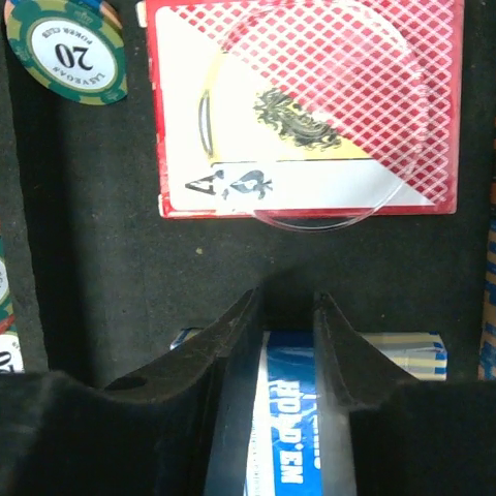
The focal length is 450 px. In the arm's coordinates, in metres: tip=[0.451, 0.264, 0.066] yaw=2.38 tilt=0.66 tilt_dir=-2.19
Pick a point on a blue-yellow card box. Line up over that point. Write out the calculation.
Blue-yellow card box: at (282, 424)
Where the gripper would land: (286, 299)
Error right in the image ≈ 0.000 m
Error up in the image ≈ -0.039 m
Image right, in the arm's axes = (cos(yaw), sin(yaw)) = (cos(2.38), sin(2.38)) = (-0.724, 0.690)
Image up, in the arm's axes = (-sin(yaw), cos(yaw)) = (-0.690, -0.724)
Move = error right · image right + error up · image up = 0.000 · (-0.724, 0.690) + (-0.039) · (-0.690, -0.724) = (0.027, 0.028) m
Target = tip + move = (0.451, 0.264) + (0.027, 0.028) = (0.478, 0.292) m
Length of the move = √(0.027² + 0.028²) = 0.039 m
Lined up already (within 0.02 m)? 0.039 ≥ 0.02, so no
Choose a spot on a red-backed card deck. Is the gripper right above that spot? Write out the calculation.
Red-backed card deck: at (312, 103)
Where the gripper would land: (286, 299)
Error right in the image ≈ 0.009 m
Error up in the image ≈ 0.063 m
Image right, in the arm's axes = (cos(yaw), sin(yaw)) = (cos(2.38), sin(2.38)) = (-0.724, 0.690)
Image up, in the arm's axes = (-sin(yaw), cos(yaw)) = (-0.690, -0.724)
Move = error right · image right + error up · image up = 0.009 · (-0.724, 0.690) + 0.063 · (-0.690, -0.724) = (-0.050, -0.039) m
Target = tip + move = (0.451, 0.264) + (-0.050, -0.039) = (0.401, 0.225) m
Length of the move = √((-0.050)² + (-0.039)²) = 0.063 m
Lined up (within 0.02 m)? 0.063 ≥ 0.02, so no
